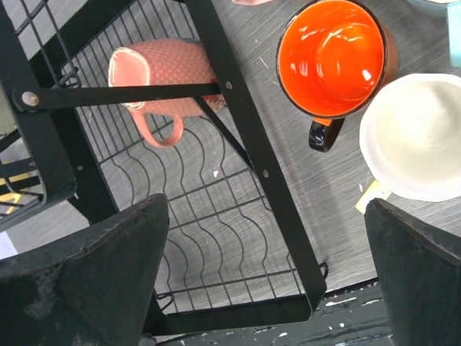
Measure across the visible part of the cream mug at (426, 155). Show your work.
Real span: about 8.2 cm
Endpoints: (415, 73), (433, 201)
Span in pixels = sqrt((433 - 415)^2 + (201 - 73)^2) = 129 px
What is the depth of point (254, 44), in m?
0.369
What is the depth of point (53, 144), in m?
0.182
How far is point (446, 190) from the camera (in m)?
0.213
